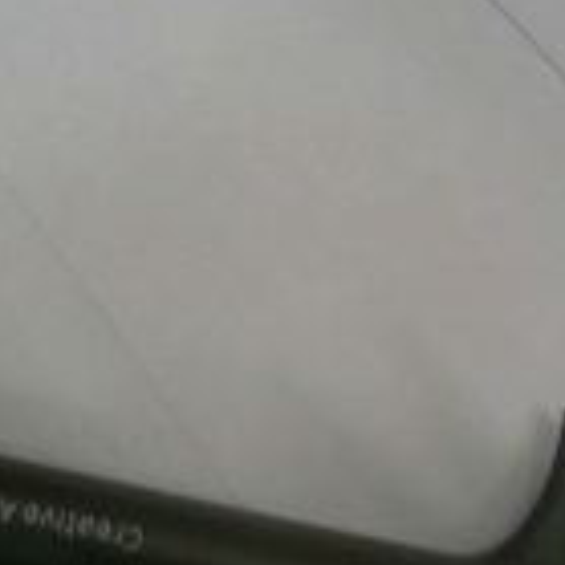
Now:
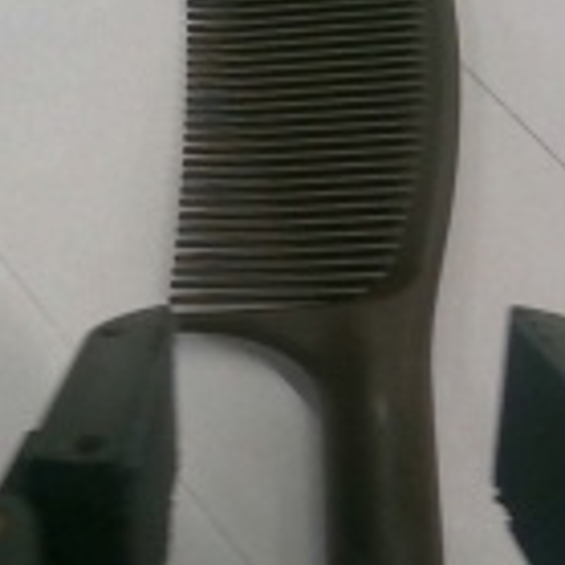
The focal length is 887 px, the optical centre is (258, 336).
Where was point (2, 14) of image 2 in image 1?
[303, 285]
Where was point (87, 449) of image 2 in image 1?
on the gripper
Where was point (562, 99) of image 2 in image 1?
out of view
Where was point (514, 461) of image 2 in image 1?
on the gripper
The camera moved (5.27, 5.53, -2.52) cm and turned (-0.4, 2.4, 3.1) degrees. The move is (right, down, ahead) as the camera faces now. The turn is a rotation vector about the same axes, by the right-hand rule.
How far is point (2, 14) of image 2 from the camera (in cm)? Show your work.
Same point in image 1: (303, 285)
Lens distortion: small
Corrected for the turn = (303, 285) rotated by (0.4, -2.4, -3.1) degrees = (263, 277)
Disparity in y = 277 - 14 = 263 px
Pixels from centre = 277 - 336 = -59 px
Depth = (focal length * move down - pixels from centre * move ahead) / disparity = (887 * 5.53 - (-59) * (-2.52)) / 263 = (4905.11 - 148.68) / 263 = 4756.43 / 263 = 18.1 cm
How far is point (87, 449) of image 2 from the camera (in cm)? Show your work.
Same point in image 1: it moves with the camera, so can't triangulate
Estimated depth: about 7.5 cm
